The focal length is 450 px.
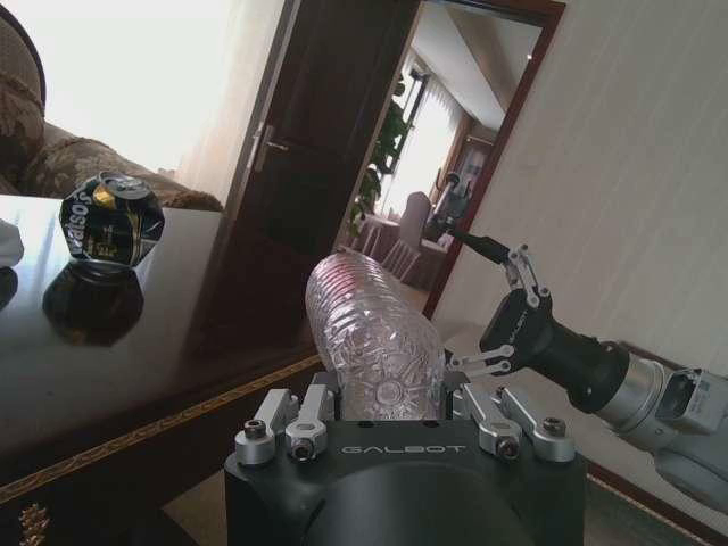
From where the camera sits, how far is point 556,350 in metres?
0.382

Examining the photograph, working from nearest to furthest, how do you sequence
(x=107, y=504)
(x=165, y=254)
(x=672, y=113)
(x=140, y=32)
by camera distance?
(x=107, y=504)
(x=165, y=254)
(x=672, y=113)
(x=140, y=32)

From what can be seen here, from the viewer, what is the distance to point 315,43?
2.151 meters

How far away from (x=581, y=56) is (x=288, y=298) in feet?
7.106

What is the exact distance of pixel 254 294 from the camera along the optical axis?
591mm

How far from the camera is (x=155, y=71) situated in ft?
8.666

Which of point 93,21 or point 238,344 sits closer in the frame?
point 238,344

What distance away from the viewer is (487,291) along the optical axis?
2.380m

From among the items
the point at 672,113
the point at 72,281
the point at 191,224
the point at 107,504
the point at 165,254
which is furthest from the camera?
the point at 672,113

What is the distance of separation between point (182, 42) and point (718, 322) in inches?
126.76

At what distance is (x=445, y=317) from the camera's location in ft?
8.178

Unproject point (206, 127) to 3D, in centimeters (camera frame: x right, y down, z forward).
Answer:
(-82.4, -78.3, 233.3)

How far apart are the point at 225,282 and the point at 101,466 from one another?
1.045ft

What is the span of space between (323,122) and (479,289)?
123.1 cm

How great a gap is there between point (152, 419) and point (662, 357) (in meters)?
2.294

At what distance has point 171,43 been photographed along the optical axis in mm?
2655

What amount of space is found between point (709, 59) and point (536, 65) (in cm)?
70.3

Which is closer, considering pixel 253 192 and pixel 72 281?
pixel 72 281

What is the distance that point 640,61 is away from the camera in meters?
2.006

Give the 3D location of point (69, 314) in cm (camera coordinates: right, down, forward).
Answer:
(-25.3, 3.2, 38.2)

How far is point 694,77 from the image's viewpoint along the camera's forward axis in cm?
192.2

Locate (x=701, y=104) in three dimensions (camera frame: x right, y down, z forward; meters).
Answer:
(1.461, -0.751, 1.917)

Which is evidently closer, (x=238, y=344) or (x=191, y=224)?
(x=238, y=344)
